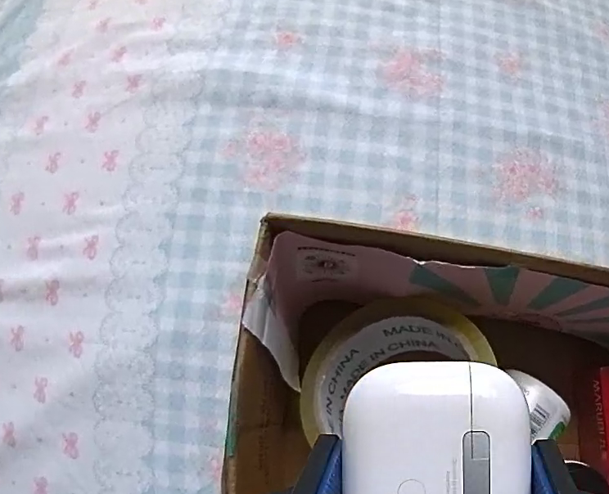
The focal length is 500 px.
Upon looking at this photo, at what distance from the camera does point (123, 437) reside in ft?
0.883

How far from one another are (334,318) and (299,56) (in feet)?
0.621

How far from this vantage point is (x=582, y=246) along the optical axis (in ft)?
0.974

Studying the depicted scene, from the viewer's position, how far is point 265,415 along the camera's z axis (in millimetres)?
218

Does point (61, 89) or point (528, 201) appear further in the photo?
point (61, 89)

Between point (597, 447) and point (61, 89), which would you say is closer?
point (597, 447)

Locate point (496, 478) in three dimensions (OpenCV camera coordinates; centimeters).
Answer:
(3.8, 4.7, 8.9)

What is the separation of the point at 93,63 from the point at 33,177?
0.318 feet

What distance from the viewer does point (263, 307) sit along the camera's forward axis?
0.200 m

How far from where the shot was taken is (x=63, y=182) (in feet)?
1.054

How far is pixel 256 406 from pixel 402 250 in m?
0.088

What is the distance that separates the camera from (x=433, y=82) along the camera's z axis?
0.337m

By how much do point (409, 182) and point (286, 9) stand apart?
0.575 ft

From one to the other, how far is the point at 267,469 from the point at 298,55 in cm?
27.1

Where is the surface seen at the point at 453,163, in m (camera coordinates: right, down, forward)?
(0.094, -0.056, 0.317)

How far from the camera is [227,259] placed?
300 millimetres

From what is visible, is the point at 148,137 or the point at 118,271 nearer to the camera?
the point at 118,271

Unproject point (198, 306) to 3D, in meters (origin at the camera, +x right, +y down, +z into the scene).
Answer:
(-0.063, 0.033, 0.292)

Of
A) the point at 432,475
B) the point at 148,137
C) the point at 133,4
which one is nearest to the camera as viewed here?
the point at 432,475

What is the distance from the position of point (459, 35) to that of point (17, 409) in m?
0.403

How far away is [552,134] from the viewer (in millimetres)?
323

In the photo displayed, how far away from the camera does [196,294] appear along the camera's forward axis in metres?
0.294

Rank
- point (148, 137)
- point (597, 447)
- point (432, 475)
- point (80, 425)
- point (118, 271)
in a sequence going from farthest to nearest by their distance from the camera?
point (148, 137)
point (118, 271)
point (80, 425)
point (597, 447)
point (432, 475)
